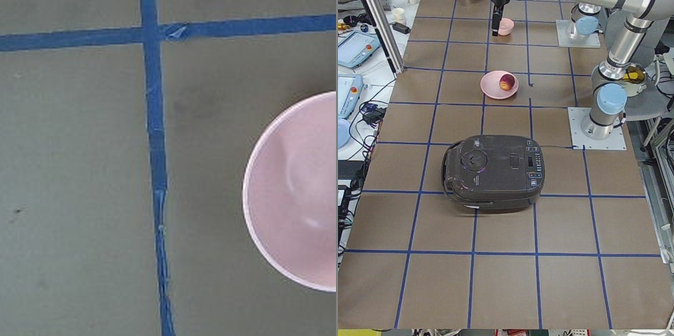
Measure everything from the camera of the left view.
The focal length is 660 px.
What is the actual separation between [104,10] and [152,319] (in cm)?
20.6

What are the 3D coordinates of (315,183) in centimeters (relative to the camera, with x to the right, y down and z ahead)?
(9.4, 1.0, 42.2)

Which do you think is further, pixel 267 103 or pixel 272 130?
pixel 267 103

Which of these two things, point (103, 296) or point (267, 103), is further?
point (103, 296)

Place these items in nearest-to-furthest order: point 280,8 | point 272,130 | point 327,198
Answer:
point 272,130
point 280,8
point 327,198

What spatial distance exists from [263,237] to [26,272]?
0.527 feet

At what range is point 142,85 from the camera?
0.411 metres

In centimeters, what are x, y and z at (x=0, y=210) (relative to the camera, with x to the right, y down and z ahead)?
(-10.7, 2.7, 43.4)

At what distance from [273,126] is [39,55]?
0.150 m

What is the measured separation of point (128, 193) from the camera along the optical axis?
16.93 inches

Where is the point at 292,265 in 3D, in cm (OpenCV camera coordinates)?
(7.3, 5.7, 39.1)

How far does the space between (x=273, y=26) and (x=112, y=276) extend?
7.60 inches

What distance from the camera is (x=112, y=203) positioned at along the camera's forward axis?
0.432 m

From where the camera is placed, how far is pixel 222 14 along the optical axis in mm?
398

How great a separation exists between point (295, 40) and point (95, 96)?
0.129 meters

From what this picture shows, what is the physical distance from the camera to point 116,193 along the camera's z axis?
1.411 ft

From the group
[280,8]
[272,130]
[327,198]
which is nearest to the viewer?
[272,130]

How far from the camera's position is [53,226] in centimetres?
43.6

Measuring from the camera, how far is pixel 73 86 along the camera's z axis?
0.411 metres

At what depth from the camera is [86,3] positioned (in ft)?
1.304

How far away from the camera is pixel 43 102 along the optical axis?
41.4 centimetres

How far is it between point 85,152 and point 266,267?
14.2cm
